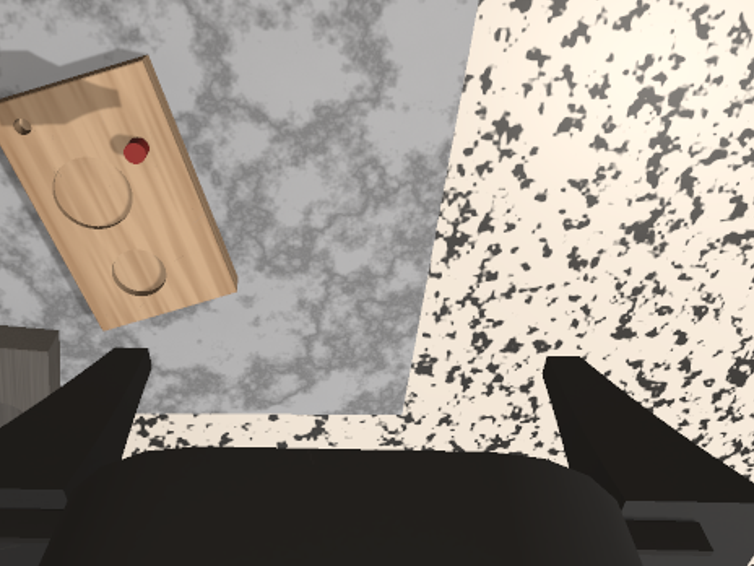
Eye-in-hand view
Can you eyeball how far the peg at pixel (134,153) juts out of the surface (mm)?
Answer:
10 millimetres
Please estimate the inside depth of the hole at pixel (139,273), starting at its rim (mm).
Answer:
5 millimetres
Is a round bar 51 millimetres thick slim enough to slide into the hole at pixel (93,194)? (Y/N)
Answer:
N
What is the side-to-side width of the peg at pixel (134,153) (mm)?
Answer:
9 millimetres
